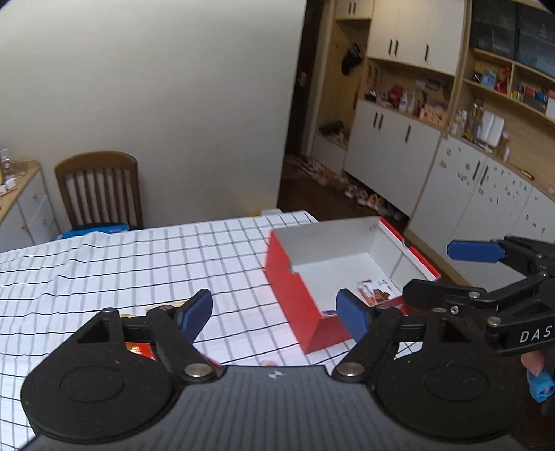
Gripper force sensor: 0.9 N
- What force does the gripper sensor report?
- 0.9 N
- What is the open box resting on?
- It is on the table covered with a cloth.
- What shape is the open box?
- Rectangular
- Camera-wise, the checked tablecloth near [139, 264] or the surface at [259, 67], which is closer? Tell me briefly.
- The checked tablecloth near [139, 264], I think.
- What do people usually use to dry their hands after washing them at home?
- A towel
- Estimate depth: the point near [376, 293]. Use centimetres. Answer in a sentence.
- It's roughly 48.2 cm from the lens.
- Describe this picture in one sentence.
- A dark gripper reaches over a table with a patterned cloth and an open red box, with a wooden chair and shelves in the background.
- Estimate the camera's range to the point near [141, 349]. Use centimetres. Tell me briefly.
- Maybe 29.3 cm.
